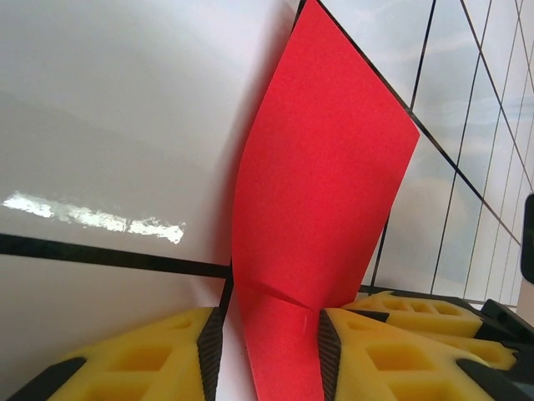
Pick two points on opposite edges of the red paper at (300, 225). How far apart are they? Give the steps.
Actual span: about 12.4 cm
Edge pixels: (251, 363), (361, 58)
Span in the image = sqrt((361 - 251)^2 + (363 - 58)^2) = 324 px
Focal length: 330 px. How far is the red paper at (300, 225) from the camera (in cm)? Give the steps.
Distance from the camera = focal length * actual span / span in the image = 330 * 12.4 / 324 = 12.6 cm
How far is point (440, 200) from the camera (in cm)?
23.5
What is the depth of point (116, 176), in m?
0.08
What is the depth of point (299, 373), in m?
0.13
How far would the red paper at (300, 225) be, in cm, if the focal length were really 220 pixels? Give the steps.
Distance from the camera = focal length * actual span / span in the image = 220 * 12.4 / 324 = 8.4 cm
